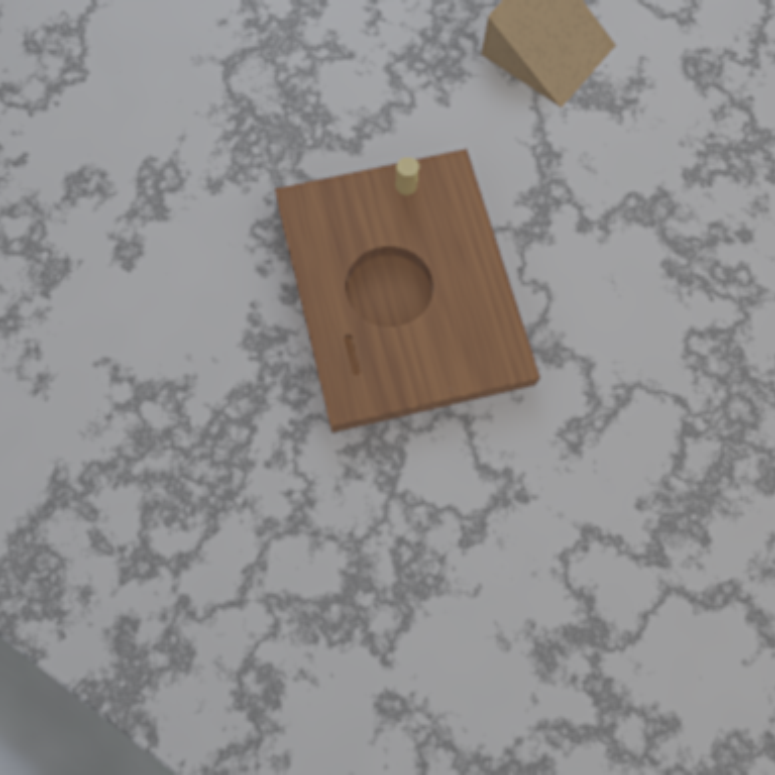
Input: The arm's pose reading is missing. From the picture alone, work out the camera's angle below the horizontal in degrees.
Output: 72
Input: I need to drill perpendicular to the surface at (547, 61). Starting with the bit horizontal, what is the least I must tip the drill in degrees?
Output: 62
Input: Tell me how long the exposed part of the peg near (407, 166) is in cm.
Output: 2.0
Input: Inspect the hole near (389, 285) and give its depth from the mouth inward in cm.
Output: 1.2
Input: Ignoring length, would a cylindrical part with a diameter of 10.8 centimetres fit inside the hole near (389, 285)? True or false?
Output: false
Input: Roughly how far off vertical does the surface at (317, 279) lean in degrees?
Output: 90
